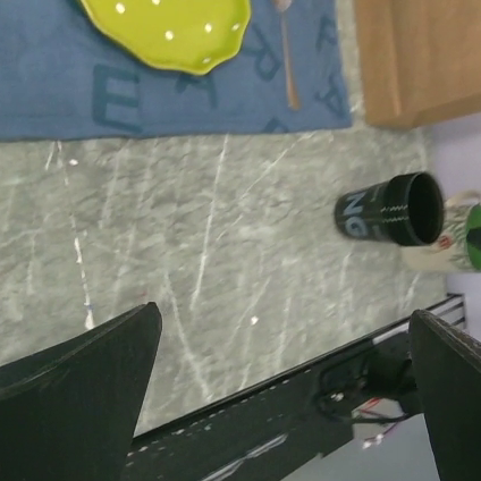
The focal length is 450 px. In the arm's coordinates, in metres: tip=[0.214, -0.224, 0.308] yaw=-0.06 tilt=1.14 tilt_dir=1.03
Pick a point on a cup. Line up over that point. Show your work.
Cup: at (401, 210)
Spot straight below the gripper: (38, 297)
Offset right in the image ≈ 0.331 m
Offset up in the image ≈ 0.099 m
Image right, in the arm's axes = (cos(yaw), sin(yaw)) = (cos(-0.06), sin(-0.06)) = (0.998, -0.060)
Image up, in the arm's axes = (-sin(yaw), cos(yaw)) = (0.060, 0.998)
Move = offset right · image right + offset up · image up = 0.331 · (0.998, -0.060) + 0.099 · (0.060, 0.998) = (0.336, 0.079) m
New position = tip + move = (0.214, -0.224) + (0.336, 0.079) = (0.550, -0.145) m
Distance to move = √(0.336² + 0.079²) = 0.345 m
Lined up before moving (within 0.02 m)? 0.345 ≥ 0.02, so no
